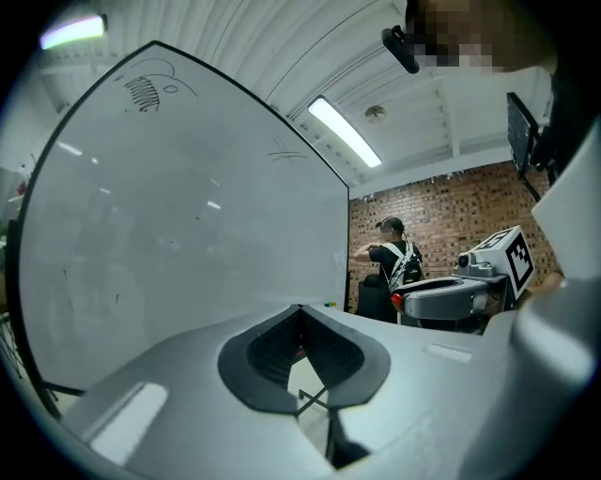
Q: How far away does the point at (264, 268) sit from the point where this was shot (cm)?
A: 38.7 cm.
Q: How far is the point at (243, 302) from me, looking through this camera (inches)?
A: 13.0 in.
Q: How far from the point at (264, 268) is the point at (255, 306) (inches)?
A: 4.2 in.
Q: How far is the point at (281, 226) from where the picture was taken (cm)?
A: 44.5 cm.
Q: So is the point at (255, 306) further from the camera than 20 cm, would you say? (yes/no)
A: Yes.
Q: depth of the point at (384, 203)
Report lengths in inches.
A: 83.2 in.
